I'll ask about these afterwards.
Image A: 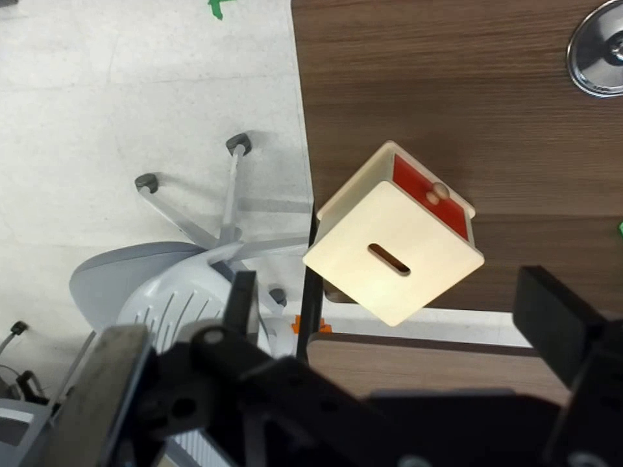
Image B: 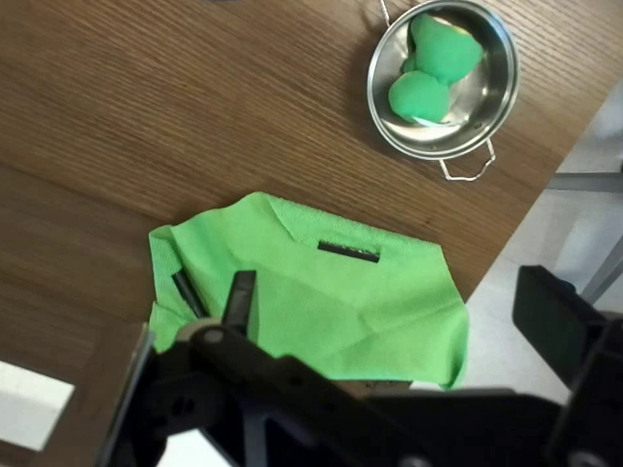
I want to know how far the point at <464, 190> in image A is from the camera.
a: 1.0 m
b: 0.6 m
b
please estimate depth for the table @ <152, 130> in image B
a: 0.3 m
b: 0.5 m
a
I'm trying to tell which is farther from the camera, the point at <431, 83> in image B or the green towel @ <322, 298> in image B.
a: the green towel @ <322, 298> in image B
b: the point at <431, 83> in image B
a
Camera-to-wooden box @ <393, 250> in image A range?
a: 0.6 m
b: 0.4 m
a
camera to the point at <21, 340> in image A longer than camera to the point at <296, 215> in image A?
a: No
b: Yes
b
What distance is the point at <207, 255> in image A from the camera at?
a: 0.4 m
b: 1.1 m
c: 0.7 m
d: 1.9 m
b
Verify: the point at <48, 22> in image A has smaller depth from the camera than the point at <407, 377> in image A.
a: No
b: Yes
a
